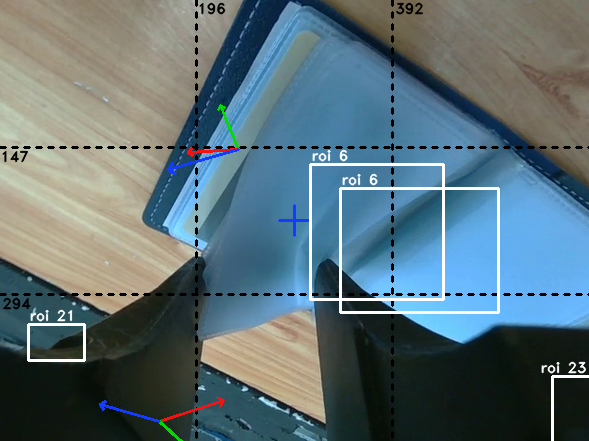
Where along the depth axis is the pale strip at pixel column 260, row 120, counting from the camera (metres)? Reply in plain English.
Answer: Seen from the camera, the pale strip at pixel column 260, row 120 lies at a depth of 0.127 metres.
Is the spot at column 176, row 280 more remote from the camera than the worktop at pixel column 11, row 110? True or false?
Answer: False.
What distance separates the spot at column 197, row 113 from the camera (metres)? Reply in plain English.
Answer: The camera is separated from the spot at column 197, row 113 by 0.130 metres.
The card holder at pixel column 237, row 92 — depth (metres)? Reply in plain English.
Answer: The distance from the camera to the card holder at pixel column 237, row 92 is 0.124 metres.
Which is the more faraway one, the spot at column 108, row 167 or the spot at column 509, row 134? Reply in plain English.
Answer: Comparing the spot at column 108, row 167 with the spot at column 509, row 134, the object at greater depth is the spot at column 108, row 167.
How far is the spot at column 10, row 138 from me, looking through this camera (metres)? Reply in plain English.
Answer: The spot at column 10, row 138 lies at roughly 0.144 metres from the camera.
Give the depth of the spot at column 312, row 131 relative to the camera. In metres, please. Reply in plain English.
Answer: The camera's distance to the spot at column 312, row 131 comes out to 0.119 metres.
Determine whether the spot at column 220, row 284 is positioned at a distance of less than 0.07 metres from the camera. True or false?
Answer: False.
